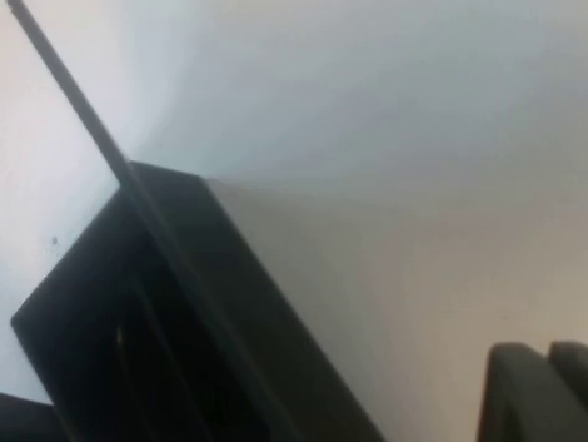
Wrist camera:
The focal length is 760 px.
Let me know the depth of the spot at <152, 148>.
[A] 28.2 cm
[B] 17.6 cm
A
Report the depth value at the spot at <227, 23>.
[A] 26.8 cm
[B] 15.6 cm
A
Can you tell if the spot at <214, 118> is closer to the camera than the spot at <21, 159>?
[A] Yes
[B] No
A
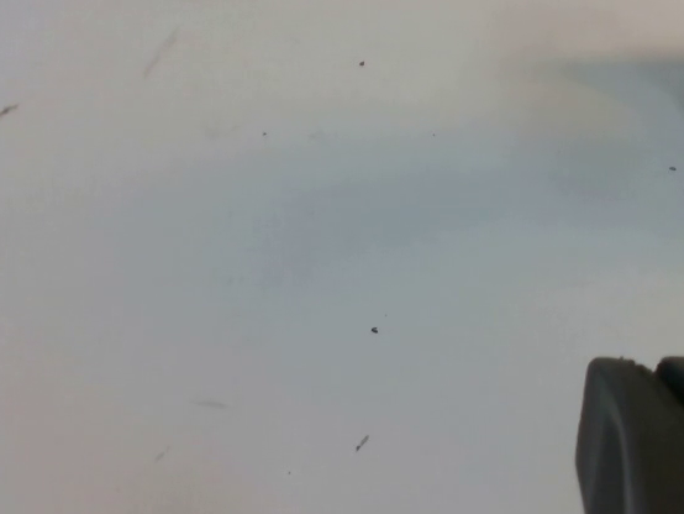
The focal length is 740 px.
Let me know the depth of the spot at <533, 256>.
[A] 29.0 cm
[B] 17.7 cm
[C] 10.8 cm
A
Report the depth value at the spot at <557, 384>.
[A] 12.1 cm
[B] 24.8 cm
B
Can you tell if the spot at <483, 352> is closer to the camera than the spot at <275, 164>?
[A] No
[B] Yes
B
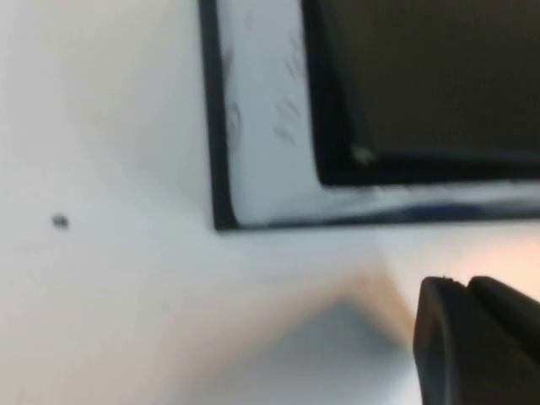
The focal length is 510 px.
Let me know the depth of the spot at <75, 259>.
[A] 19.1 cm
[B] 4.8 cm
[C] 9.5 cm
C
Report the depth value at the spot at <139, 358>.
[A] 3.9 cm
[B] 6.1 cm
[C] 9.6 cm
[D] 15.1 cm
C
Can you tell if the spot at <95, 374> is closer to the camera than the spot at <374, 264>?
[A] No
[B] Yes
B
